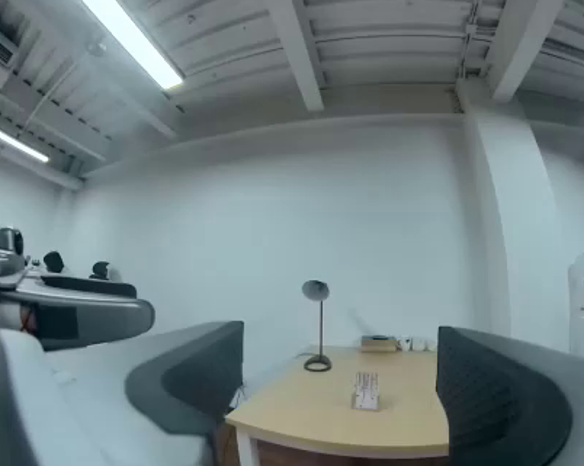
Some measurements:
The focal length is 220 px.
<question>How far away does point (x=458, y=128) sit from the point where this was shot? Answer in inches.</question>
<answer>56.0 in</answer>
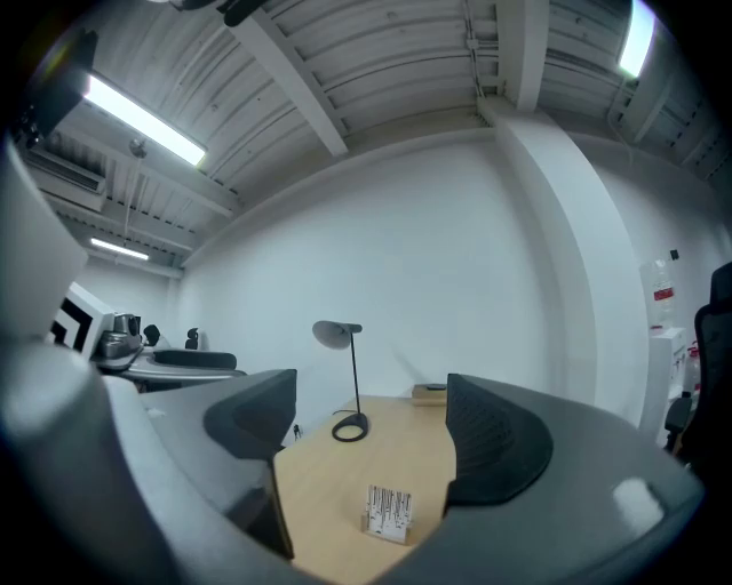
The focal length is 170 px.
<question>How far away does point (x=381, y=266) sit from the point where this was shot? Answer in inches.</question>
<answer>44.0 in</answer>
